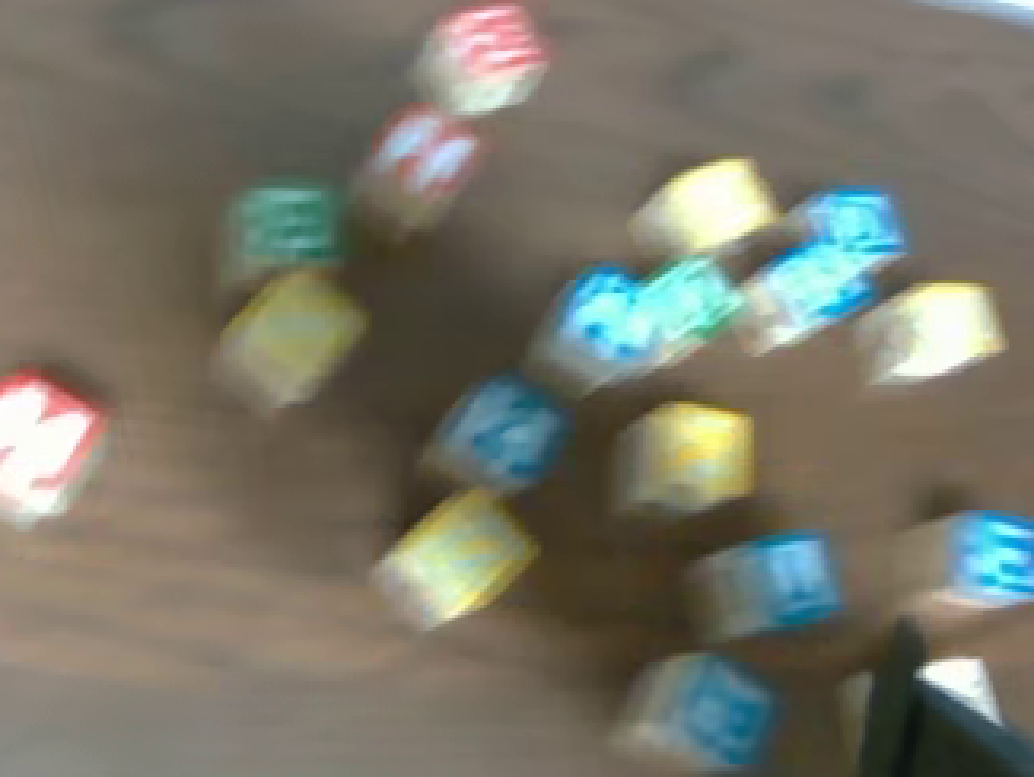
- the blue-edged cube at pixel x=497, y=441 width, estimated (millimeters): 43
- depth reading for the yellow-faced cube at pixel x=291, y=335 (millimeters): 350
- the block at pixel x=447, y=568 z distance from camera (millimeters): 339
